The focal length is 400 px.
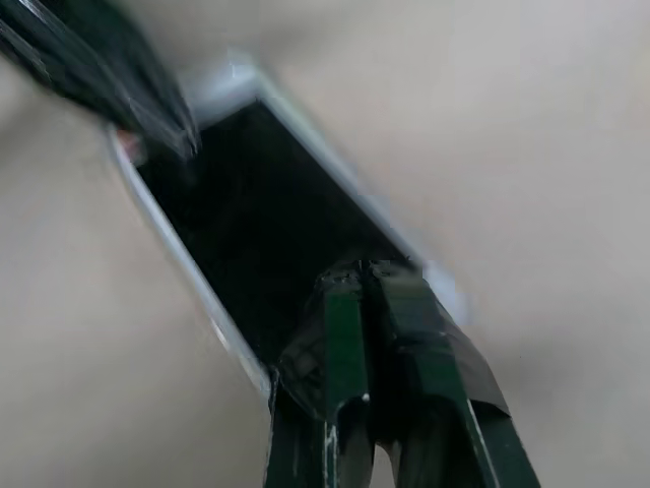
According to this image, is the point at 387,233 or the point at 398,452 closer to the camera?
the point at 398,452

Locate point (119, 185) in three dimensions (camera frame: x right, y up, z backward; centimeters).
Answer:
(-6.5, 1.9, -12.8)

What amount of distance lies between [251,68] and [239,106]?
0.063 ft

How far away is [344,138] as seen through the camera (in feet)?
0.458

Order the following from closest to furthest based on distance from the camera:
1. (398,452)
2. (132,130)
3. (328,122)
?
(398,452), (132,130), (328,122)

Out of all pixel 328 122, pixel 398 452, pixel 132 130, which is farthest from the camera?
pixel 328 122

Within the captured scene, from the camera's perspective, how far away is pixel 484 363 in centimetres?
6.2

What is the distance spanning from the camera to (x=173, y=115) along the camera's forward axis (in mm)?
112

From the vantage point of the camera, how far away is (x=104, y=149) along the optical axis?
13.2 cm

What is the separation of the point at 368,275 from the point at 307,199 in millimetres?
58

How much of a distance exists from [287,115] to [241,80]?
24 millimetres

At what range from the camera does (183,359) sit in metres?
0.109

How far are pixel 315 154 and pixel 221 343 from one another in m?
0.068

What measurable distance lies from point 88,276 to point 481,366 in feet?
0.374

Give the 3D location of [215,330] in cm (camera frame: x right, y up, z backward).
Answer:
(-2.9, -2.4, -11.3)

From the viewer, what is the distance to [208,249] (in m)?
0.123

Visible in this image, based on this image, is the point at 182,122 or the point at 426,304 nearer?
the point at 426,304

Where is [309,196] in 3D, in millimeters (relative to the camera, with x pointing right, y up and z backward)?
(-4, 15, -129)

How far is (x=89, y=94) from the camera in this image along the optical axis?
10.0 centimetres

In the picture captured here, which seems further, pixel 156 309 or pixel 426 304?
pixel 156 309

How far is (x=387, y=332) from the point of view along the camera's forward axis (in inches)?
2.48

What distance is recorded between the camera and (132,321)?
0.380 ft
